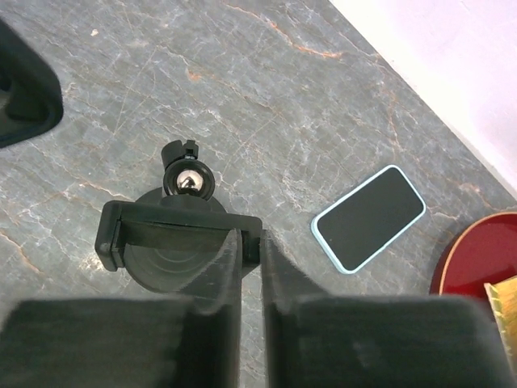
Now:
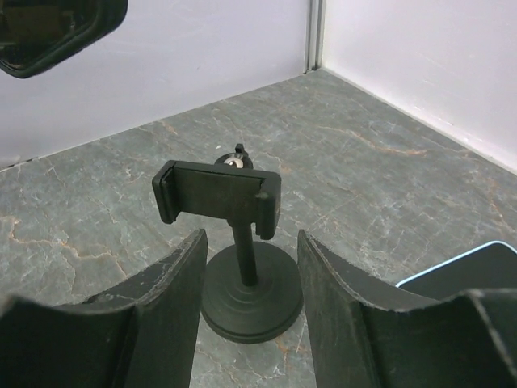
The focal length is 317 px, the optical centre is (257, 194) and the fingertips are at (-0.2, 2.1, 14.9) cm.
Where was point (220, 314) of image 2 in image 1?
[151, 276]
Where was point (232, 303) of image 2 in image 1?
[164, 265]
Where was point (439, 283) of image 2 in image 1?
[348, 212]
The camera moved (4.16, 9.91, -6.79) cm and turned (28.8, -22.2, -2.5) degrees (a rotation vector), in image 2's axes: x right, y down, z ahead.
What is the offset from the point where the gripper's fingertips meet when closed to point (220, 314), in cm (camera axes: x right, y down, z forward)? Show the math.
Same point in image 1: (151, 276)
Lens distortion: small
With the camera's turn undone = (151, 276) rotated by (-28.8, 22.2, 2.5) degrees = (260, 476)
Disparity in y = 476 - 314 = 162 px
Pixels from centre = 476 - 194 = 282 px
Depth = (focal length × move down - pixels from centre × move ahead) / disparity = (317 × 9.91 - 282 × (-6.79)) / 162 = (3141.47 - (-1914.78)) / 162 = 5056.25 / 162 = 31.2 cm
Right of the camera = (x - centre x) × depth / focal length = (220 - 257) × 31.2 / 317 = -3.6 cm
Down from the camera = (y - centre y) × depth / focal length = (314 - 194) × 31.2 / 317 = 11.8 cm
From the fingertips = (right, down, depth) - fingertips = (-3.6, 11.8, 31.2) - (-0.2, 2.1, 14.9) = (-3.4, 9.7, 16.3) cm
If I closed now, would that point be between the fingertips? no
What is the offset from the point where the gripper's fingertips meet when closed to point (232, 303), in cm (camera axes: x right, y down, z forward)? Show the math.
Same point in image 1: (164, 265)
Lens distortion: small
With the camera's turn undone = (164, 265) rotated by (-28.8, 22.2, 2.5) degrees = (276, 463)
Disparity in y = 463 - 303 = 160 px
Pixels from centre = 463 - 194 = 269 px
Depth = (focal length × move down - pixels from centre × move ahead) / disparity = (317 × 9.91 - 269 × (-6.79)) / 160 = (3141.47 - (-1826.51)) / 160 = 4967.98 / 160 = 31.0 cm
Right of the camera = (x - centre x) × depth / focal length = (232 - 257) × 31.0 / 317 = -2.4 cm
Down from the camera = (y - centre y) × depth / focal length = (303 - 194) × 31.0 / 317 = 10.7 cm
From the fingertips = (right, down, depth) - fingertips = (-2.4, 10.7, 31.0) - (-0.2, 2.1, 14.9) = (-2.2, 8.6, 16.1) cm
If I closed now, would that point be between the fingertips? no
